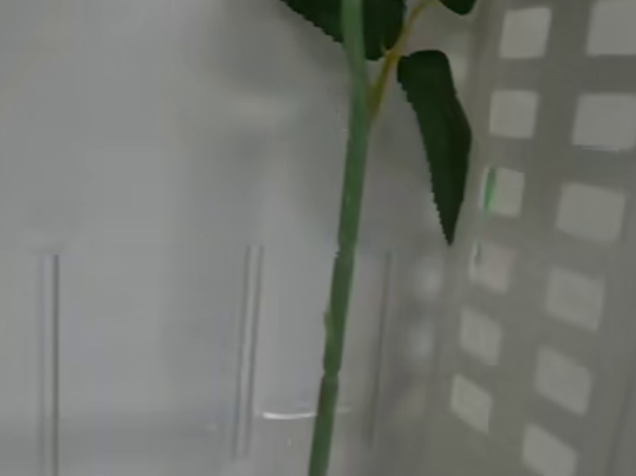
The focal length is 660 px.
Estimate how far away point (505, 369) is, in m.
0.21
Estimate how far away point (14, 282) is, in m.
0.19
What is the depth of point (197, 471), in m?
0.22
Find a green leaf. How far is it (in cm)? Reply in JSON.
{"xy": [445, 133], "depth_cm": 19.9}
